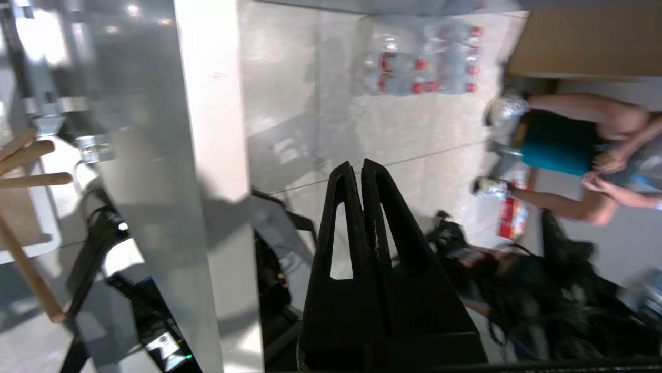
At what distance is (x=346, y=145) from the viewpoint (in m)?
1.238

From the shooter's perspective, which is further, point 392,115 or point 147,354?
point 392,115

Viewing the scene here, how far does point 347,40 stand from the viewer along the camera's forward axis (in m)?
1.096

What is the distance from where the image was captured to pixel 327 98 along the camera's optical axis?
43.75 inches

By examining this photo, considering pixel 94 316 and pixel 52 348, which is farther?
pixel 52 348

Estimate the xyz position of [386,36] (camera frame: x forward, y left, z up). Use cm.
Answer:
(109.8, -17.5, 48.0)

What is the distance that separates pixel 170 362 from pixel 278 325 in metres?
0.352

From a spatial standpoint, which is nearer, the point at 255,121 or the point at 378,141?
the point at 255,121

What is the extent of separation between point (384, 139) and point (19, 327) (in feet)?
3.929

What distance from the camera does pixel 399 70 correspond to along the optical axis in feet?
3.536

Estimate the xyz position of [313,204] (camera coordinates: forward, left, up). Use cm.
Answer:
(122.0, 6.6, -6.5)

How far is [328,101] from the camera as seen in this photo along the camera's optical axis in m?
1.119

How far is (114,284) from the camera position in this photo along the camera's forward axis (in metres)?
0.593

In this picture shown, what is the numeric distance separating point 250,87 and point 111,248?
0.530 m

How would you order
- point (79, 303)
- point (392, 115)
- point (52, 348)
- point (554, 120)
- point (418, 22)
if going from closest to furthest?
point (79, 303)
point (52, 348)
point (418, 22)
point (392, 115)
point (554, 120)

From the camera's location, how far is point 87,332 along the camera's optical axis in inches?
23.85

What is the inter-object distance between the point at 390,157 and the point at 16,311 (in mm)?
1214

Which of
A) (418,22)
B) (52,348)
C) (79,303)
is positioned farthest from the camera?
(418,22)

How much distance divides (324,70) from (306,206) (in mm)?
463

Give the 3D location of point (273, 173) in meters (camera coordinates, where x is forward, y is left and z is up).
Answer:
(1.072, 0.183, 0.040)

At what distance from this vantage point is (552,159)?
1.762 meters

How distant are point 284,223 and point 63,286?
523 millimetres

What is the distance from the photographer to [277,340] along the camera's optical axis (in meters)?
0.592
